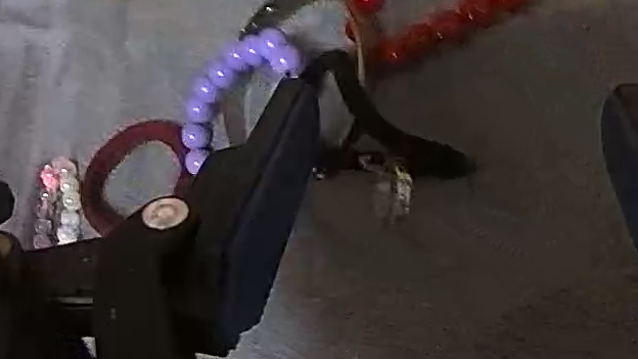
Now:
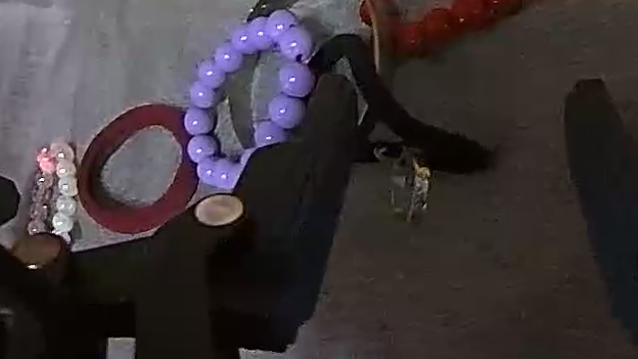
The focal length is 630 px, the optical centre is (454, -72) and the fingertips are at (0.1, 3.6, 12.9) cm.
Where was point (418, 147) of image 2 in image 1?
[400, 155]
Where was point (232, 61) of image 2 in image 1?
[225, 78]
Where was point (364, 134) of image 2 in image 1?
[349, 144]
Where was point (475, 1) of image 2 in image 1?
[453, 16]
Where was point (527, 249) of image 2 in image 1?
[516, 252]
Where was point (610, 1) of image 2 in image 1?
[581, 13]
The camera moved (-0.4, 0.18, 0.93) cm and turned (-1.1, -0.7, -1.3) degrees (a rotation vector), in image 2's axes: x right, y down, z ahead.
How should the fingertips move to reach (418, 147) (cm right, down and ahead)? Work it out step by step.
Match in image 1: (400, 155)
Lens distortion: too large to triangulate
Depth ≈ 13.3 cm
Right of the camera ≈ -0.8 cm
Down from the camera ≈ 4.8 cm
Offset = (right, down, depth) - fingertips = (-0.8, 4.8, 13.3) - (0.1, 3.6, 12.9) = (-0.9, 1.2, 0.4) cm
If I closed now, would that point be between the fingertips? maybe
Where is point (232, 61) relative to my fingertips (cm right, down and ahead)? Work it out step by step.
Match in image 1: (225, 78)
Lens distortion: too large to triangulate
Depth ≈ 17.4 cm
Right of the camera ≈ -6.5 cm
Down from the camera ≈ 3.9 cm
Offset = (right, down, depth) - fingertips = (-6.5, 3.9, 17.4) - (0.1, 3.6, 12.9) = (-6.6, 0.3, 4.5) cm
If I closed now, would that point be between the fingertips? no
